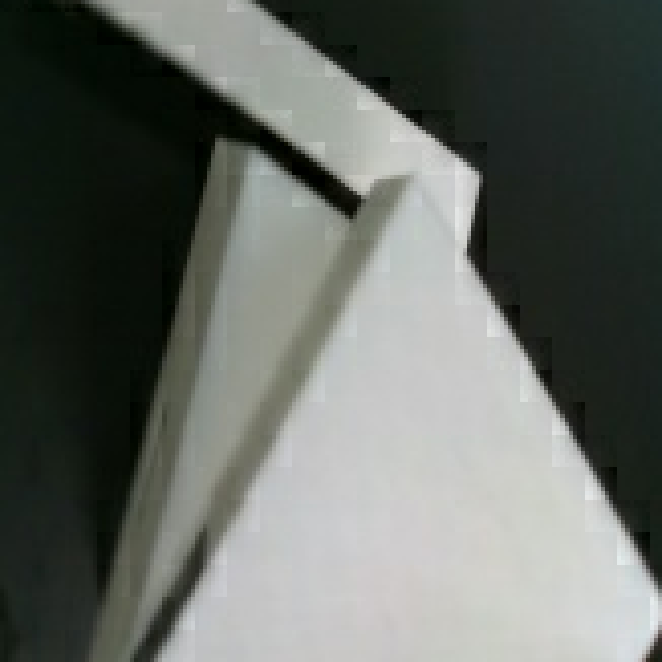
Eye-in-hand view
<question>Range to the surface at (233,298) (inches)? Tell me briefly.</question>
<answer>4.8 in or so.</answer>
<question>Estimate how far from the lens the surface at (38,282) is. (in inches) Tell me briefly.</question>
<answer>Roughly 9.6 in from the viewpoint.</answer>
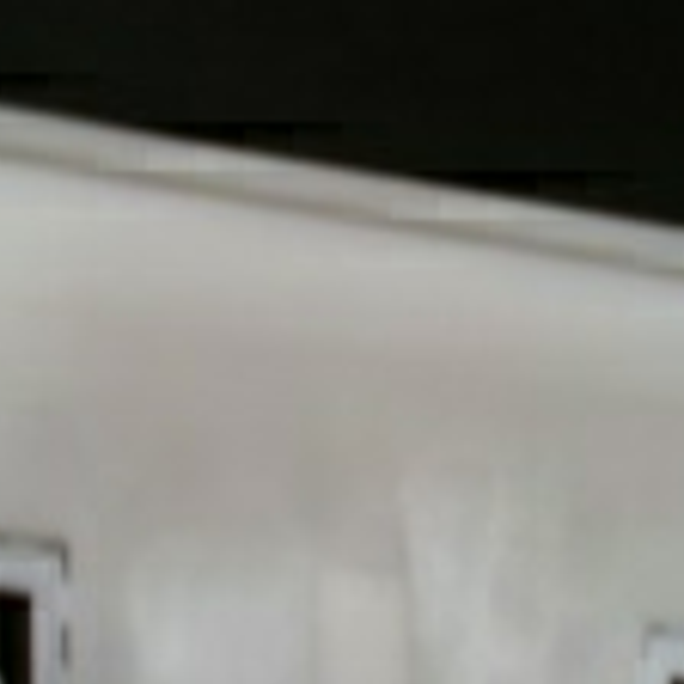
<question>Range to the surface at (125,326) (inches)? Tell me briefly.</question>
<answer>3.0 in or so.</answer>
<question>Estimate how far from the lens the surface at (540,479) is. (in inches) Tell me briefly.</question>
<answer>Roughly 3.1 in from the viewpoint.</answer>
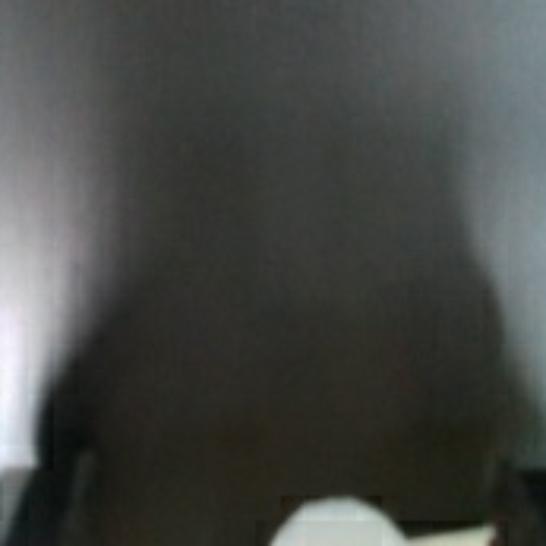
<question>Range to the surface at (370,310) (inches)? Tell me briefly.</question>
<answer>3.3 in or so.</answer>
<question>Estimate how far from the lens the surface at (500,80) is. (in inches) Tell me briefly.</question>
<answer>Roughly 3.0 in from the viewpoint.</answer>
